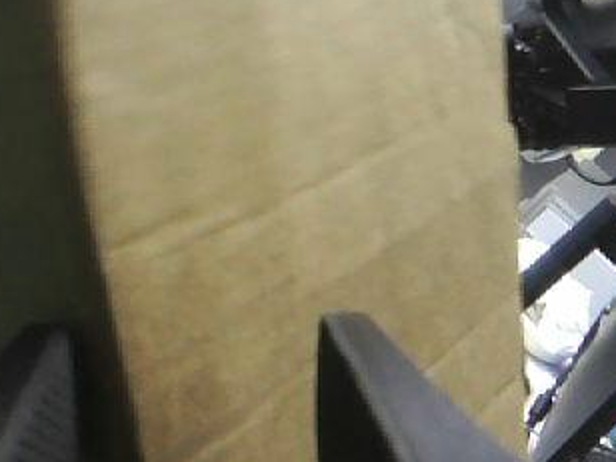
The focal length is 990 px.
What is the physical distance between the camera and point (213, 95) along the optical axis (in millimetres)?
123

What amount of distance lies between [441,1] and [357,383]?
86 millimetres

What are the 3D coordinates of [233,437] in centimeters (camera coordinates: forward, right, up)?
(13.4, -1.0, -2.7)

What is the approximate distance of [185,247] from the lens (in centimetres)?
12.2

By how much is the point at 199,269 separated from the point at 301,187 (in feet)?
0.074

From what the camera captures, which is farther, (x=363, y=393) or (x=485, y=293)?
(x=485, y=293)

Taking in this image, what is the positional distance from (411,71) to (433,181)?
0.020 m

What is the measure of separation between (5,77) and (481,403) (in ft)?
0.380

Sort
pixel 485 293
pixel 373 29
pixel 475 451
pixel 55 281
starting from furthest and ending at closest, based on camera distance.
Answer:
pixel 485 293 → pixel 373 29 → pixel 55 281 → pixel 475 451

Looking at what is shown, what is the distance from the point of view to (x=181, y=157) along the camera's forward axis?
119mm

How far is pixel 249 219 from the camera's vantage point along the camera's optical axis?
131 mm

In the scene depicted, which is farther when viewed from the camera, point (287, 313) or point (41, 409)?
point (287, 313)

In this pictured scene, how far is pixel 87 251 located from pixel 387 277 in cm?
6.2

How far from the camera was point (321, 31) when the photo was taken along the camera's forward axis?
140 mm

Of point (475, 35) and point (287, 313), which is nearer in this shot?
point (287, 313)

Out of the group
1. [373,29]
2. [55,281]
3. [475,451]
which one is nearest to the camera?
[475,451]

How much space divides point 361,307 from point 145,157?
53mm

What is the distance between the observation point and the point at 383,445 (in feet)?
0.301

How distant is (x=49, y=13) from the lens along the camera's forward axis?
4.03 inches

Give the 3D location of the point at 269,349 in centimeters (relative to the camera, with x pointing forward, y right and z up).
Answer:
(13.8, -0.5, -1.6)

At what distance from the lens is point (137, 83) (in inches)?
4.42

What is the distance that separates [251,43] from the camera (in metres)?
0.127

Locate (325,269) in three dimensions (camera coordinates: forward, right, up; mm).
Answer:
(146, 2, -5)
